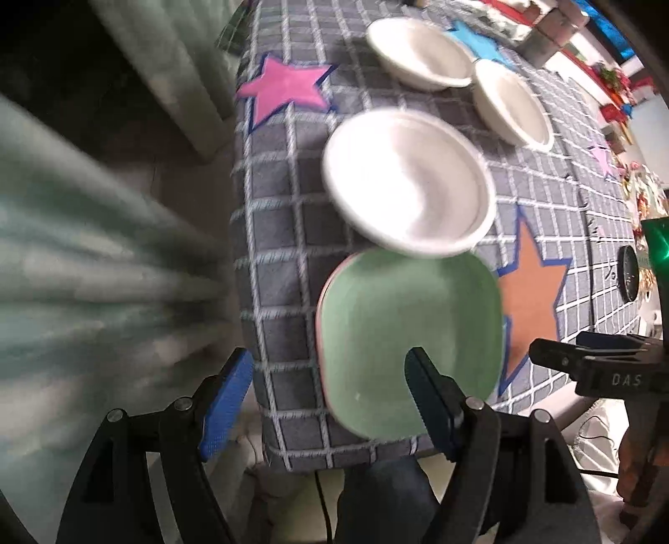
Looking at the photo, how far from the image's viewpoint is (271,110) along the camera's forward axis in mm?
198

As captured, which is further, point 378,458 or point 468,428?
point 378,458

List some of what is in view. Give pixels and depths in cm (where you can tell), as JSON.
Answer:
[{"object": "pink plate", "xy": [321, 318]}, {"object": "white bowl", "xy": [408, 184]}, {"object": "green plate", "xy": [408, 335], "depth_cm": 20.8}]

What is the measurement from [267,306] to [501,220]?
251 mm

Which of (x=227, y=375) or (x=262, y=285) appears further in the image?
(x=262, y=285)

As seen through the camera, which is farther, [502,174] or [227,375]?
[502,174]

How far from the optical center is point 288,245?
200 millimetres

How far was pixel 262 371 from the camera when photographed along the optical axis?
197 millimetres

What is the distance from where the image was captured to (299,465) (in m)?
0.197

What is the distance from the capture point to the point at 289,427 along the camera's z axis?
198mm

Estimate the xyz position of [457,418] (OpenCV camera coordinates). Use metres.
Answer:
(0.039, 0.043, 0.064)

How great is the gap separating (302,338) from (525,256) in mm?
252

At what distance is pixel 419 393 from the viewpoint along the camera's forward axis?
0.089 metres

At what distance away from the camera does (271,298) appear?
0.649 feet

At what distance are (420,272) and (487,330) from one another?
0.086 meters

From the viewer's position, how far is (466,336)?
0.209 metres

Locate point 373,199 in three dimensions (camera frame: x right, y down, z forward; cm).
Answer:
(3.3, -6.3, 19.3)

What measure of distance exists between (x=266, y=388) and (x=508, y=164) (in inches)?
13.96
